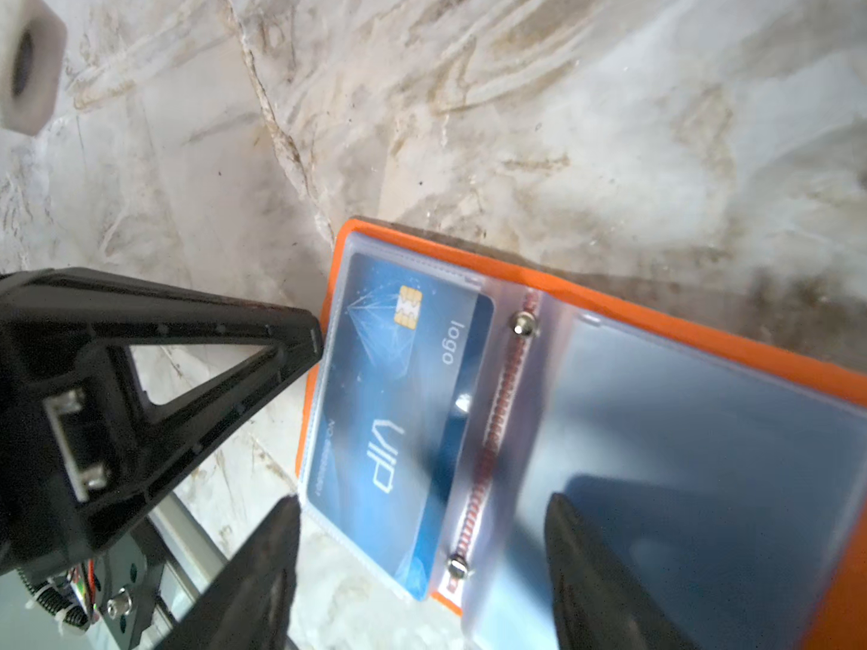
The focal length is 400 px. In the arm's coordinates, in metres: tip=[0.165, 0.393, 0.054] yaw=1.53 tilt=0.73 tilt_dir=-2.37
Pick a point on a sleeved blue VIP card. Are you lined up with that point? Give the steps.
Sleeved blue VIP card: pixel (397, 405)
Going straight down, the gripper lands at: (458, 483)
Error right in the picture ~ -0.020 m
Error up in the picture ~ 0.017 m
Picture right, in the arm's axes = (cos(yaw), sin(yaw)) = (cos(1.53), sin(1.53)) = (0.041, 0.999)
Picture up, in the arm's axes = (-sin(yaw), cos(yaw)) = (-0.999, 0.041)
Move = error right * picture right + error up * picture up = -0.020 * (0.041, 0.999) + 0.017 * (-0.999, 0.041) = (-0.018, -0.019) m
Target = tip + move = (0.165, 0.393) + (-0.018, -0.019) = (0.147, 0.374) m
Distance to move = sqrt((-0.018)**2 + (-0.019)**2) = 0.026 m
Lined up (within 0.02 m)? 0.026 >= 0.02, so no
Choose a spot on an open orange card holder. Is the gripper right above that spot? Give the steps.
Open orange card holder: pixel (727, 349)
Going straight down, the gripper lands at: (458, 483)
Error right in the picture ~ 0.060 m
Error up in the picture ~ 0.038 m
Picture right, in the arm's axes = (cos(yaw), sin(yaw)) = (cos(1.53), sin(1.53)) = (0.041, 0.999)
Picture up, in the arm's axes = (-sin(yaw), cos(yaw)) = (-0.999, 0.041)
Move = error right * picture right + error up * picture up = 0.060 * (0.041, 0.999) + 0.038 * (-0.999, 0.041) = (-0.036, 0.061) m
Target = tip + move = (0.165, 0.393) + (-0.036, 0.061) = (0.129, 0.454) m
Distance to move = sqrt((-0.036)**2 + 0.061**2) = 0.071 m
Lined up (within 0.02 m)? 0.071 >= 0.02, so no
